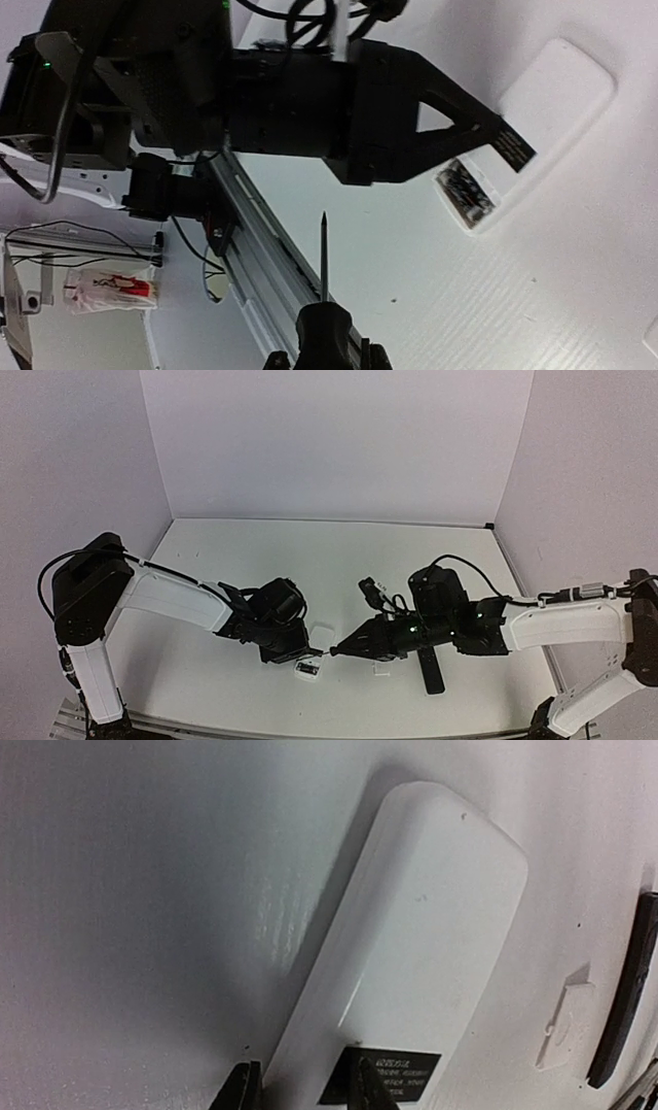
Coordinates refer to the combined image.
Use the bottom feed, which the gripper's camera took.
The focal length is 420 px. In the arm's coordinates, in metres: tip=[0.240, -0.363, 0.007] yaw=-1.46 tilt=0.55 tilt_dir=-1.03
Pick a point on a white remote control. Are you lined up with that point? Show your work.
White remote control: pixel (412, 934)
Where the gripper would land: (302, 1082)
Error right in the image ≈ 0.024 m
Error up in the image ≈ 0.037 m
Image right, in the arm's axes = (cos(yaw), sin(yaw)) = (cos(-1.46), sin(-1.46)) = (0.111, -0.994)
Image up, in the arm's axes = (-sin(yaw), cos(yaw)) = (0.994, 0.111)
Move = error right × image right + error up × image up = 0.024 × (0.111, -0.994) + 0.037 × (0.994, 0.111) = (0.039, -0.020) m
New position = tip + move = (0.240, -0.363) + (0.039, -0.020) = (0.279, -0.383) m
Length of the move = √(0.039² + (-0.020)²) = 0.044 m
Lined up (within 0.02 m)? 0.044 ≥ 0.02, so no
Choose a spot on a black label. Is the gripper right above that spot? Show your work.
Black label: pixel (397, 1076)
Where the gripper would land: (302, 1082)
Error right in the image ≈ 0.026 m
Error up in the image ≈ -0.005 m
Image right, in the arm's axes = (cos(yaw), sin(yaw)) = (cos(-1.46), sin(-1.46)) = (0.111, -0.994)
Image up, in the arm's axes = (-sin(yaw), cos(yaw)) = (0.994, 0.111)
Move = error right × image right + error up × image up = 0.026 × (0.111, -0.994) + (-0.005) × (0.994, 0.111) = (-0.002, -0.026) m
New position = tip + move = (0.240, -0.363) + (-0.002, -0.026) = (0.238, -0.389) m
Length of the move = √((-0.002)² + (-0.026)²) = 0.026 m
Lined up (within 0.02 m)? 0.026 ≥ 0.02, so no
